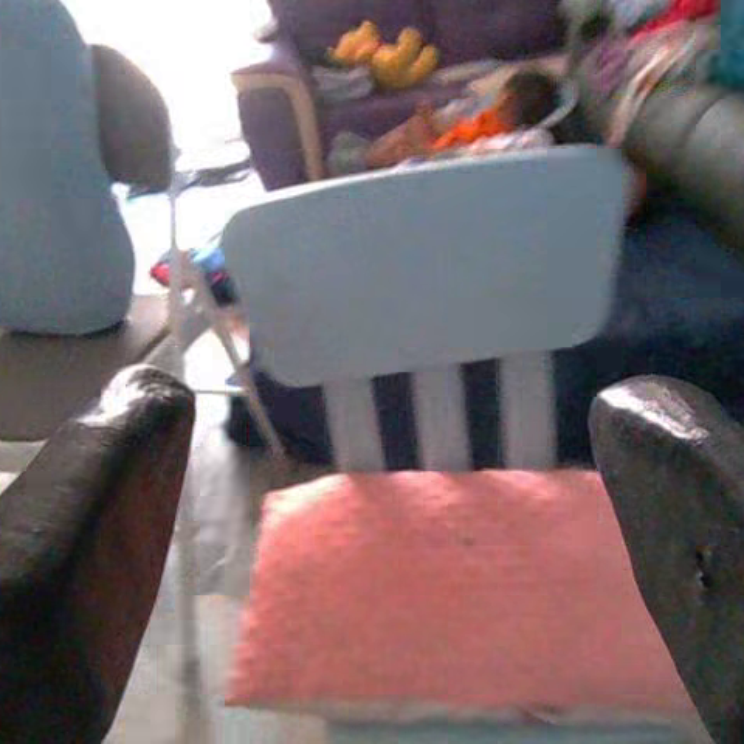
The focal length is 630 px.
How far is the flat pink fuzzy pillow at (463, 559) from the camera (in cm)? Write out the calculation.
True size ~ 21.1 cm
Opposite edges: (460, 710), (465, 475)
Size in the image = sqrt((465 - 460)**2 + (710 - 475)**2) = 235 px
Distance = focal length * true size / size in the image = 630 * 21.1 / 235 = 56.6 cm
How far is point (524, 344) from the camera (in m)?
0.61
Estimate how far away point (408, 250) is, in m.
0.57
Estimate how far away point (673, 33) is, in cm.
132.9
